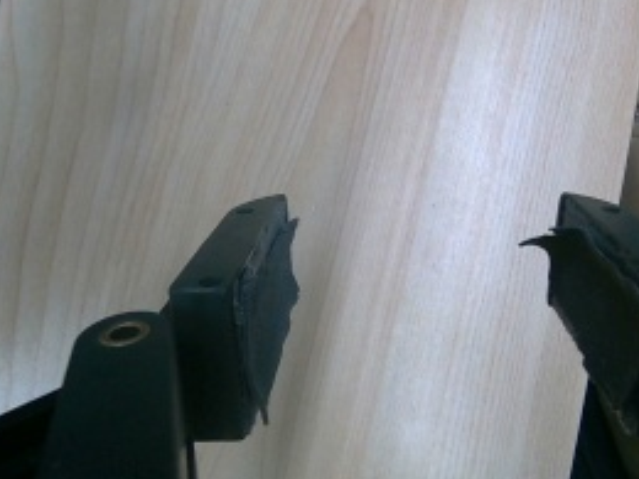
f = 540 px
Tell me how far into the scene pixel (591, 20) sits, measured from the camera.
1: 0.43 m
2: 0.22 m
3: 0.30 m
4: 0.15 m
2

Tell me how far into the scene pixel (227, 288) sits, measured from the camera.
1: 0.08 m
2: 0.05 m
1

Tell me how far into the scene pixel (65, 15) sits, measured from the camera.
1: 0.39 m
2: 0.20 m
2

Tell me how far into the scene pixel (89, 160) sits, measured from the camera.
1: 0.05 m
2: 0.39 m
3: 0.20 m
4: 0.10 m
3

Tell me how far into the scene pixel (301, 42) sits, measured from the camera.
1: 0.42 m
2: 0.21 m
2

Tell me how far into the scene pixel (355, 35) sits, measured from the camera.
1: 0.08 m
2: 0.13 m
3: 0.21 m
3

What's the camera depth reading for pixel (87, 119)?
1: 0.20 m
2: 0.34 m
1

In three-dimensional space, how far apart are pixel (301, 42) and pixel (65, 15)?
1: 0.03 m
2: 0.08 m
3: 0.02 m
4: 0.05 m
2

